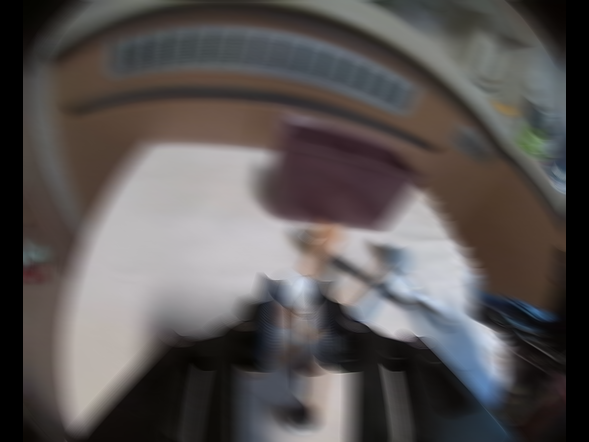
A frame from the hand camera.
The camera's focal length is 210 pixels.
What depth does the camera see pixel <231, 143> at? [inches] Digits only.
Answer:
13.9
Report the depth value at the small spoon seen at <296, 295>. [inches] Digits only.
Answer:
4.5
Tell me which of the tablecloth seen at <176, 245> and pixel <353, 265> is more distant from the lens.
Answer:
pixel <353, 265>
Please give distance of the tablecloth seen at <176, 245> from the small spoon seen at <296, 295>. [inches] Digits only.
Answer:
6.0
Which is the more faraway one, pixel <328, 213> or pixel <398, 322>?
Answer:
pixel <328, 213>
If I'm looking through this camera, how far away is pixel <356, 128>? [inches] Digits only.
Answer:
14.4
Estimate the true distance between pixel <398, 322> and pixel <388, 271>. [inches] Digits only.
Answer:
2.6
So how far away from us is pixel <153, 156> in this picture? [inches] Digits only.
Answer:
10.8
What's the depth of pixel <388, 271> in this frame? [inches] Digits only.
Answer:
9.5
